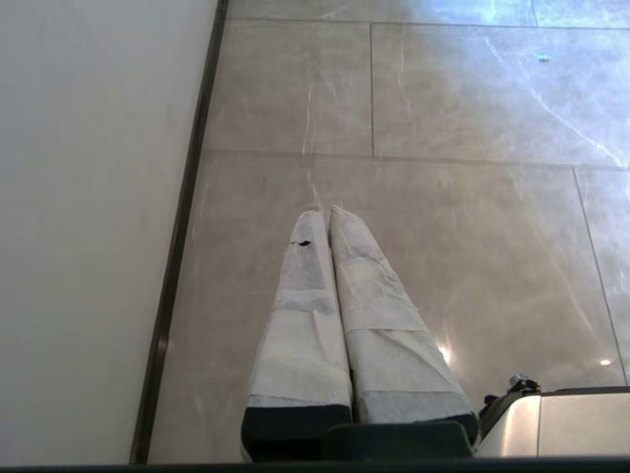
Say whether point (133, 79) is located less than 40 cm from the camera that shot this.
(A) Yes (B) No
Answer: B
Check if point (340, 30) is closer to camera than point (144, 177).
(A) Yes (B) No
Answer: B
How far is it from point (115, 315) over to point (315, 139)?
(A) 55.5 cm (B) 28.1 cm (C) 14.3 cm
Answer: A
I'd like the distance from the camera to point (569, 25).
(A) 28.8 cm (B) 56.2 cm (C) 109.6 cm
Answer: C
Distance between point (497, 247) and point (340, 30) please
(A) 103.2 cm (B) 65.1 cm
Answer: B
I'd like the distance from the camera to point (315, 139).
(A) 92.4 cm (B) 33.8 cm (C) 20.5 cm (D) 55.9 cm
Answer: A
